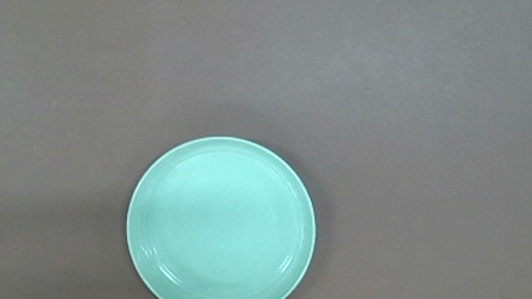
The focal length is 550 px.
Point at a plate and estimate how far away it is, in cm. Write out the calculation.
Location: (222, 215)
Edges: (127, 229), (315, 229)
Size in pixels = 315 - 127 = 188 px
Actual size ≈ 19.7 cm
Distance from the camera = focal length * actual size / size in pixels = 550 * 19.7 / 188 = 57.6 cm
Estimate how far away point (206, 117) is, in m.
0.578
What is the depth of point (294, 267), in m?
0.587
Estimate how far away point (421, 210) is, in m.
0.588
